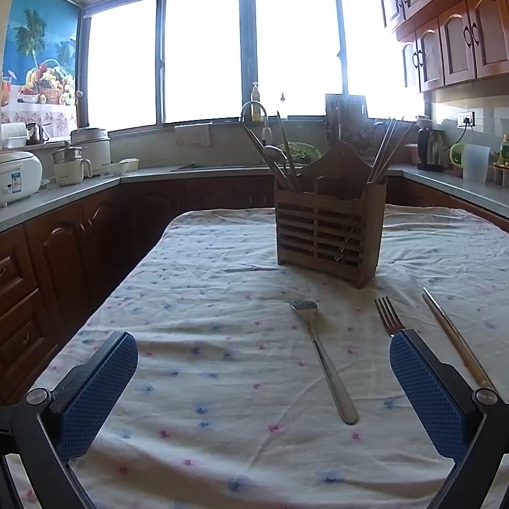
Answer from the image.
In the real world, how wide is the slatted wooden utensil holder near (326,232) in cm? Format: JSON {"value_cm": 15.6}
Compare the depth of the spoon near (307,308) and the slatted wooden utensil holder near (326,232); which is closer to the camera? Format: JSON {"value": "spoon"}
Could you estimate how far the rice cooker near (93,141) is from the camera in cm? Format: JSON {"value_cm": 157.2}
